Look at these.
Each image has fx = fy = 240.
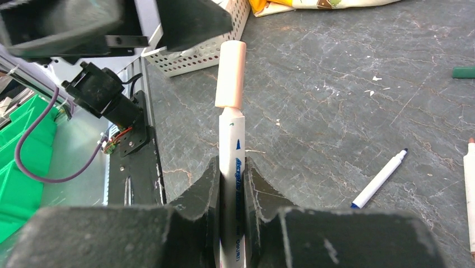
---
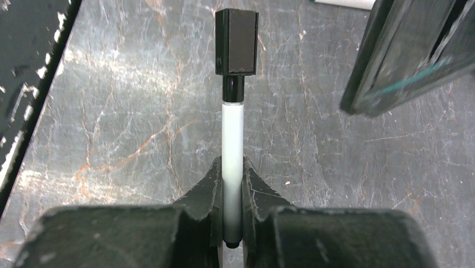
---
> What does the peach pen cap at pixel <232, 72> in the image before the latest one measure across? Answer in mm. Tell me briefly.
Probably around 12 millimeters.
